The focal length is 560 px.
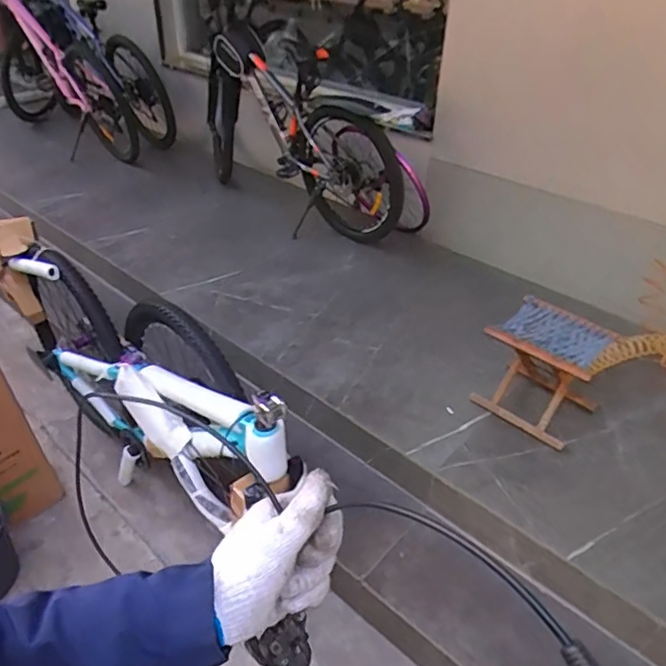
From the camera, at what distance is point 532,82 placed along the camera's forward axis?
2030mm

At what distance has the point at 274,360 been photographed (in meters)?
1.844

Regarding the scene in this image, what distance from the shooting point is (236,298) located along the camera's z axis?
6.949 feet

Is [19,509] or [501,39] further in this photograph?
[501,39]

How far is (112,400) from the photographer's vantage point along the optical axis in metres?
1.673

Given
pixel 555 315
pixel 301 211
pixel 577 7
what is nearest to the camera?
pixel 555 315

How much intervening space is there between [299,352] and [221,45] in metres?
1.159

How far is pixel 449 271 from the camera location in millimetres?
2229

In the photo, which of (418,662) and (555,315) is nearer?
(418,662)

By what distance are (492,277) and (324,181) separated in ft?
2.570

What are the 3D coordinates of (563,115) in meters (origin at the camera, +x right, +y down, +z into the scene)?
(0.872, -0.822, 2.113)

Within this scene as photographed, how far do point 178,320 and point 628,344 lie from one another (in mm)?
1408

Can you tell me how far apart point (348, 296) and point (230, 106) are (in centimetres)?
102.9

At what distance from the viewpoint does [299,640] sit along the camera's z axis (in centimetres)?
49.5

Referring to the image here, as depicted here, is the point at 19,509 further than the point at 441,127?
No

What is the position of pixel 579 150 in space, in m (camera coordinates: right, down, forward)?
(0.960, -0.712, 2.175)

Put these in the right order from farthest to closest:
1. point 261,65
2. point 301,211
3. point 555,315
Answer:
point 301,211
point 261,65
point 555,315

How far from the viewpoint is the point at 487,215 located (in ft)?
7.134

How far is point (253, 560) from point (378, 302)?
5.504 feet

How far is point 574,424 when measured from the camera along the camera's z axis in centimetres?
159.9

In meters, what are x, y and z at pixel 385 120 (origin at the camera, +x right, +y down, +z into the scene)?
(0.202, -0.814, 2.146)

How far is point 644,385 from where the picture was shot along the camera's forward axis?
1734mm

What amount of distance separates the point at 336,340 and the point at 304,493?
1449 mm
